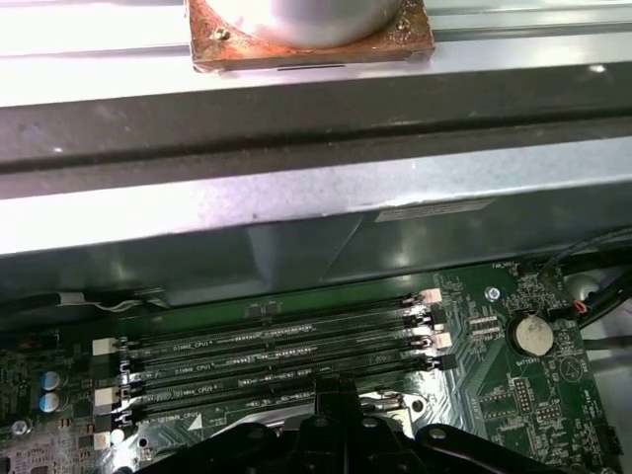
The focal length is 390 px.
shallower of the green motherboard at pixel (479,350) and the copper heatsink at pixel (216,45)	green motherboard
